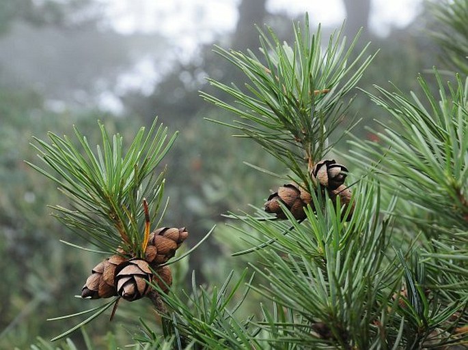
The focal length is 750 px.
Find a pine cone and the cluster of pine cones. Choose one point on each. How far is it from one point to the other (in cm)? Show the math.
Pine cone: at (289, 200), depth ≈ 27.9 cm
Cluster of pine cones: at (136, 269), depth ≈ 26.6 cm
Offset in the image plane ≈ 6.0 cm
Depth offset = 27.9 - 26.6 = 1.3 cm
Straight-line distance = √(offset in the image plane² + depth offset²) = √(6.0² + 1.3²) = 6.1 cm
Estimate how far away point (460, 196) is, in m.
0.231
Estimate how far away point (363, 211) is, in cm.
26.6
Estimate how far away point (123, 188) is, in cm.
28.1
